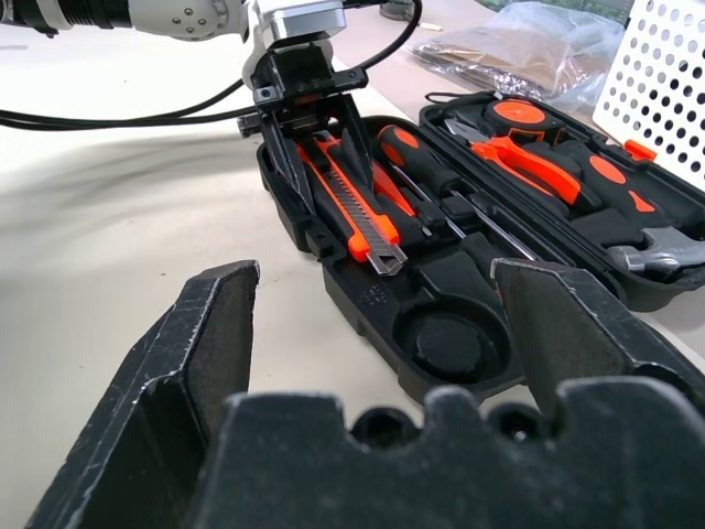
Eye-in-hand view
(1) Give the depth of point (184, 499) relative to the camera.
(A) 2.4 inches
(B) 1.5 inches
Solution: A
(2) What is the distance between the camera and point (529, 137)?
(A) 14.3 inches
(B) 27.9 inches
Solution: A
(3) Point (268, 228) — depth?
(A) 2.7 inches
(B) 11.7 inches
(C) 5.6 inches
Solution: B
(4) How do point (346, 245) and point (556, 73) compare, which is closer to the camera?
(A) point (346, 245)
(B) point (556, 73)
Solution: A
